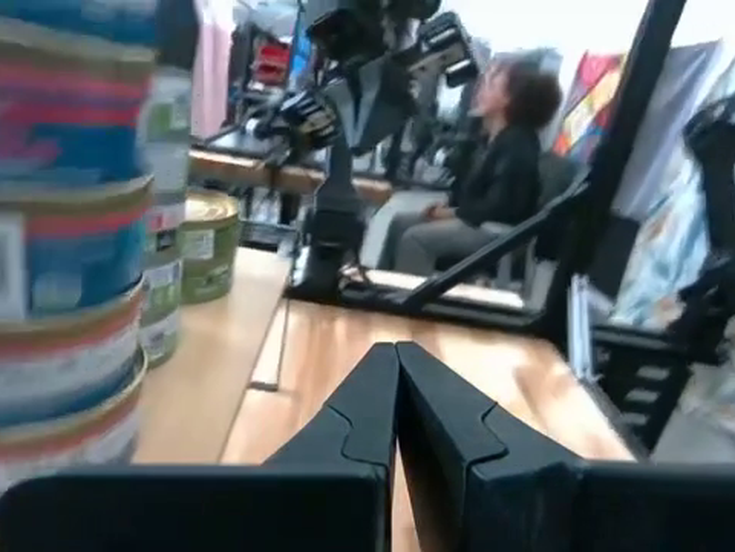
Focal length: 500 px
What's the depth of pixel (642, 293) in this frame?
317.3 centimeters
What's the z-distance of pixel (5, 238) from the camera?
13.6 centimeters
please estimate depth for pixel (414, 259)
225.4 centimeters
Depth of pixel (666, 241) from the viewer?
306.5 centimeters
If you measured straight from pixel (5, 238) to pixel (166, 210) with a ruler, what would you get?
11.6 centimeters
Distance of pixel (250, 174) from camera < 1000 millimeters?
nope
